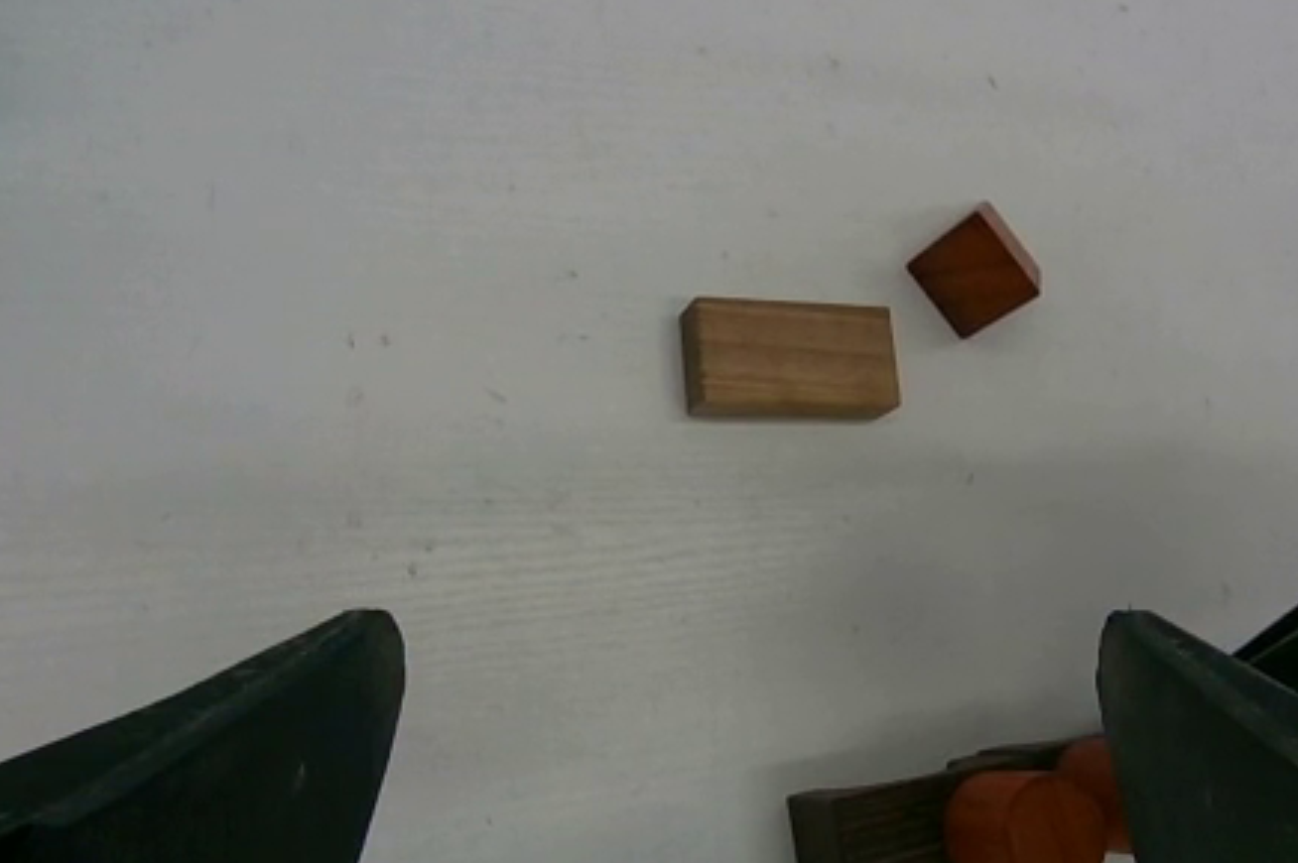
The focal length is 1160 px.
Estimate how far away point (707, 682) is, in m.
0.306
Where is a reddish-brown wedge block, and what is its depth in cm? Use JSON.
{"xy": [977, 275], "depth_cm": 34.9}
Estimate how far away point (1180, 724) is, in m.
0.119
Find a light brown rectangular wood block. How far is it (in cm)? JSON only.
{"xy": [760, 358], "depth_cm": 31.7}
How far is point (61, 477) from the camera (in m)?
0.255
